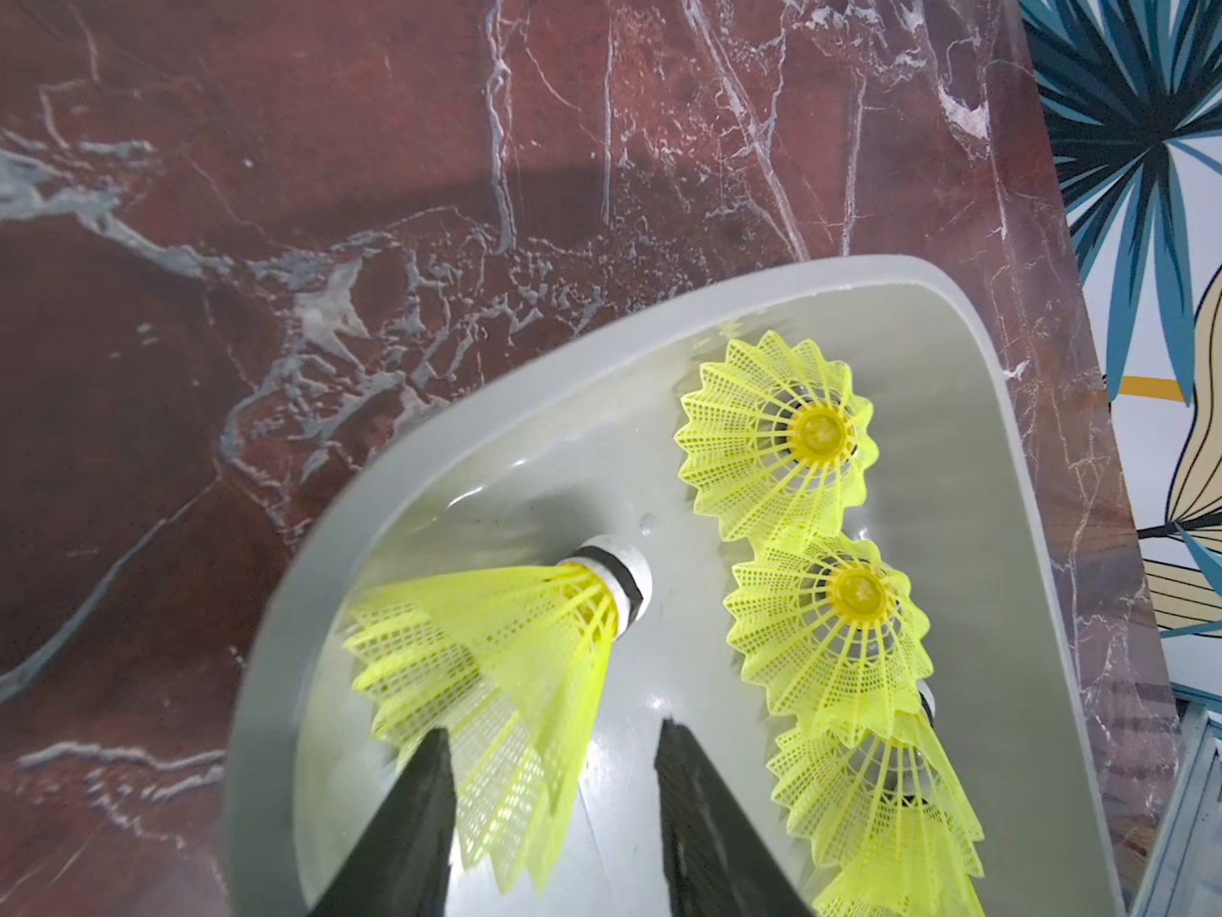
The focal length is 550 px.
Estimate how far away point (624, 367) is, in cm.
11.3
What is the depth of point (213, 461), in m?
0.13
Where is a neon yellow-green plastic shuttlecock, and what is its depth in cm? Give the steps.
Location: (777, 443)
Edges: (759, 342), (791, 530)
Apparent size = √((791 − 759)² + (530 − 342)²) = 191 px
Actual size ≈ 6.0 cm
Distance from the camera = focal length × actual size / apparent size = 550 × 6.0 / 191 = 17.3 cm
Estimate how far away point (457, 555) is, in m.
0.15
